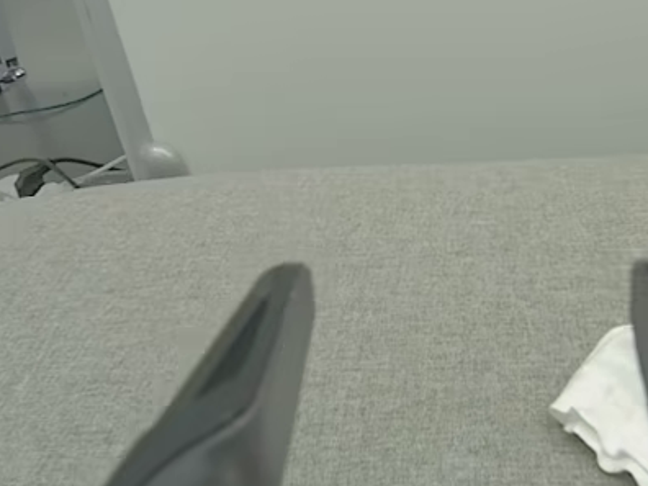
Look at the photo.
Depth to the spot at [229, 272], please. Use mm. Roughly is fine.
330 millimeters or so.
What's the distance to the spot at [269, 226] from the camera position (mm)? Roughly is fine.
Approximately 357 millimeters.
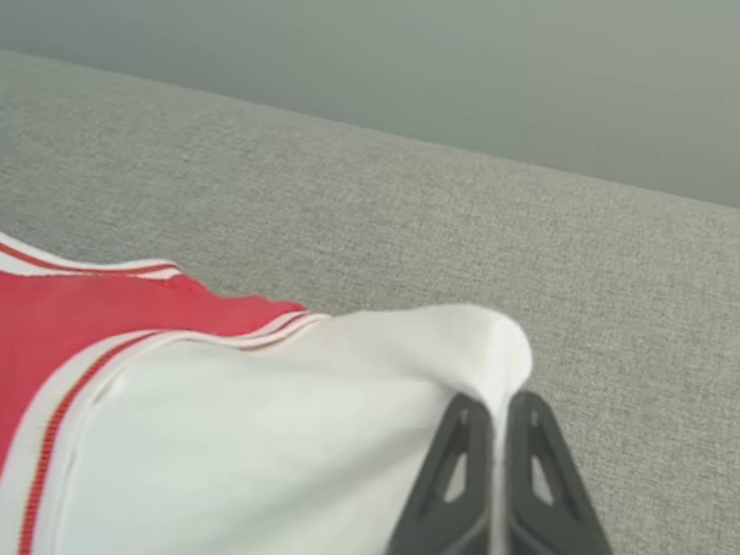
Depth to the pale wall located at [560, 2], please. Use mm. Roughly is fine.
467 millimeters or so.
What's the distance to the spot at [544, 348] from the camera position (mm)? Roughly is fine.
Approximately 265 millimeters.
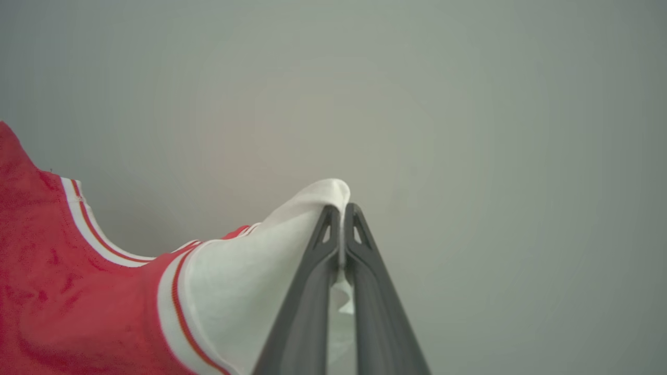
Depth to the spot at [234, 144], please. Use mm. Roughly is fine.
326 millimeters or so.
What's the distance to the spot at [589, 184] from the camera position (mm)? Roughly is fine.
Approximately 244 millimeters.
